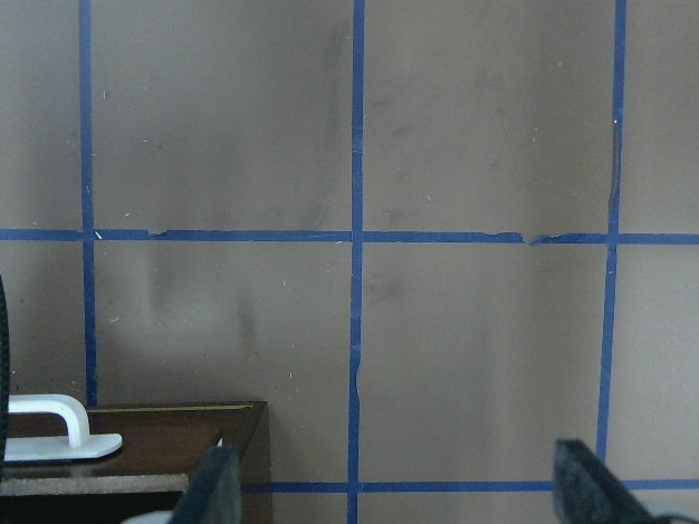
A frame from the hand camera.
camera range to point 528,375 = 19.2 inches.
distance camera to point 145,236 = 18.6 inches.
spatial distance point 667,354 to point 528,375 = 5.3 inches.
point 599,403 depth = 19.4 inches.
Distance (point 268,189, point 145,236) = 4.7 inches.
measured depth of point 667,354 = 19.3 inches.
